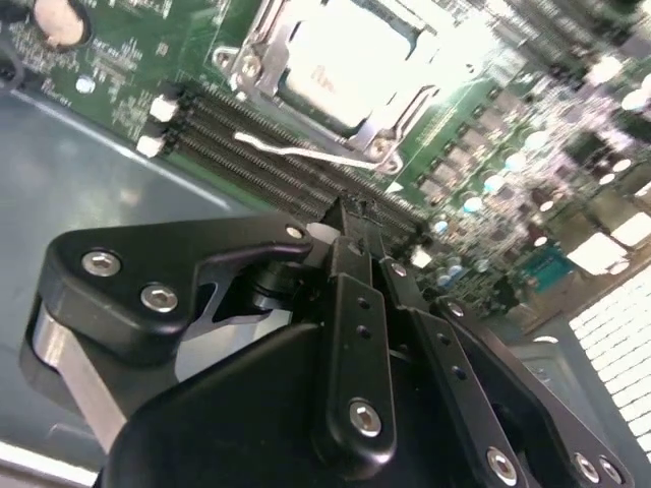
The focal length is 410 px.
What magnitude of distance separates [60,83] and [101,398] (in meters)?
0.19

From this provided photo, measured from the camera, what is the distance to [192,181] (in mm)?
213

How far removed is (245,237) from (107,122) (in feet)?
0.49

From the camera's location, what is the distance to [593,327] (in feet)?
0.64

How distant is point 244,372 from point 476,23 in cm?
16.6

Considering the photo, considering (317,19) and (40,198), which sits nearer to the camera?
(317,19)

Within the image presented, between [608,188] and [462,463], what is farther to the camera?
[608,188]

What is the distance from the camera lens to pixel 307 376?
7.4 centimetres

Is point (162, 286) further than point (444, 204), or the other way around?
point (444, 204)

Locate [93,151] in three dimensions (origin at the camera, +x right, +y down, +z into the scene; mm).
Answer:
(-111, -43, 192)

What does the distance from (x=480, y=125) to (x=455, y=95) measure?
1.9 centimetres

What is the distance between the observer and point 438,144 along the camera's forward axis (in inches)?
7.72

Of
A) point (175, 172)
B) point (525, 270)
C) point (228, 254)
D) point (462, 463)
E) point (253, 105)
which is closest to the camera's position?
point (462, 463)

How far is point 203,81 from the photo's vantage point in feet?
0.61

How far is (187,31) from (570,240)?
0.20 meters

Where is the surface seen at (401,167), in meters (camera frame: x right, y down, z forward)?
(0.039, -0.038, 0.204)

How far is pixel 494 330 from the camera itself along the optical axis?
243 millimetres

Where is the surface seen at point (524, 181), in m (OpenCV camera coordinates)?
(0.102, -0.031, 0.204)

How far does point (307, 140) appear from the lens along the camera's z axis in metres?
0.20

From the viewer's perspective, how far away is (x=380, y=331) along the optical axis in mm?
85

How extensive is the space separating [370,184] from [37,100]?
0.17 meters

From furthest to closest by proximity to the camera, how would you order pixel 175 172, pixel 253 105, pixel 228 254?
pixel 175 172
pixel 253 105
pixel 228 254

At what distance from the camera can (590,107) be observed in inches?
7.12
